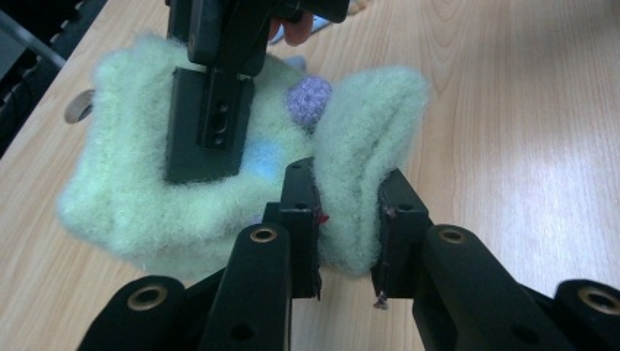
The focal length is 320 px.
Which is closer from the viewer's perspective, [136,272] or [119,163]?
[119,163]

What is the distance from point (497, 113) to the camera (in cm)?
21.4

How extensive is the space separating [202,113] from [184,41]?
5.5 cm

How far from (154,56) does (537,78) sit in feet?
0.780

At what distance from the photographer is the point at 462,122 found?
0.719ft

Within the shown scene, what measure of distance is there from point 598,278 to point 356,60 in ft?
0.710

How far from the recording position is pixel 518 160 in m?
0.197

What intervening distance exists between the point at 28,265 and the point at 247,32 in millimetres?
330

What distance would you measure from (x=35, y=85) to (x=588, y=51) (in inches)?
89.50

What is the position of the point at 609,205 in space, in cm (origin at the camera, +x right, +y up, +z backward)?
(16.3, -1.6, -17.2)

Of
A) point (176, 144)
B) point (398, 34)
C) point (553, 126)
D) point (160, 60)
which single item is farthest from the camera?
point (398, 34)

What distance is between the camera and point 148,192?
9.8cm

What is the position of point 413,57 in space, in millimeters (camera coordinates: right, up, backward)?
(83, 96, -256)

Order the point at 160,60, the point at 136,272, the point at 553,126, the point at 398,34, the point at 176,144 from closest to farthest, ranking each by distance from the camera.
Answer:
the point at 176,144 < the point at 160,60 < the point at 553,126 < the point at 136,272 < the point at 398,34

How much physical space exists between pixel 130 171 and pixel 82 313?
0.217 metres

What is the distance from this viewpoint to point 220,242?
0.308 ft

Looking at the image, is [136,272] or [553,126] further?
[136,272]

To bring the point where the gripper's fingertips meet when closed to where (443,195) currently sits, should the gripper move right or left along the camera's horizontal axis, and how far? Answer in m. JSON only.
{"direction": "right", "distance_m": 0.075}

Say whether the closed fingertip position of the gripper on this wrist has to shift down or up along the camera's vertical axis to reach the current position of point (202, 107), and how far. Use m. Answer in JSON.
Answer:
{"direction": "up", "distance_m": 0.027}

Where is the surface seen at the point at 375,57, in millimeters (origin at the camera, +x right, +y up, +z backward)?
(55, 100, -268)

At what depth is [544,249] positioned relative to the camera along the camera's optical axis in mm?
172

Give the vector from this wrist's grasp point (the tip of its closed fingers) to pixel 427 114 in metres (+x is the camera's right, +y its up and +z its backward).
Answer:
(0.076, 0.052, -0.116)

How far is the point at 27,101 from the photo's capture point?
1.682m

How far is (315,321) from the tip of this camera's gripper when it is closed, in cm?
11.1

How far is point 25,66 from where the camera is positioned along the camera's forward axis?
169.9 centimetres

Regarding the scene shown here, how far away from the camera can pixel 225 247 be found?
9.5 cm

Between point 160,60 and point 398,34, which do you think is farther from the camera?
point 398,34
